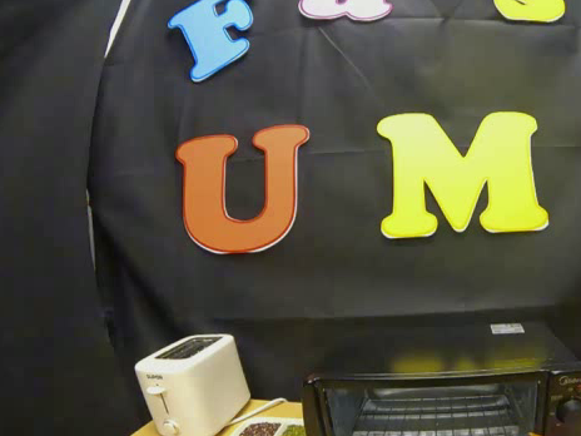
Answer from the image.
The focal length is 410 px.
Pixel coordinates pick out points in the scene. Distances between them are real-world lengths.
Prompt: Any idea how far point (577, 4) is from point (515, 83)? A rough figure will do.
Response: Straight line: 32 cm.

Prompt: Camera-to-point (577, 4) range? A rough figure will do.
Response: It's 64 cm away.

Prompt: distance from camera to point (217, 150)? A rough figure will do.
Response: Close to 88 cm.

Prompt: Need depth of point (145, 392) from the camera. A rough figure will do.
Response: The camera is 59 cm from point (145, 392).

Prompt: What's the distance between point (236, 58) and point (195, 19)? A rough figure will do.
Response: Estimated: 22 cm.

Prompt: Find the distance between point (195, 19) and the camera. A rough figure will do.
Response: It's about 93 cm away.

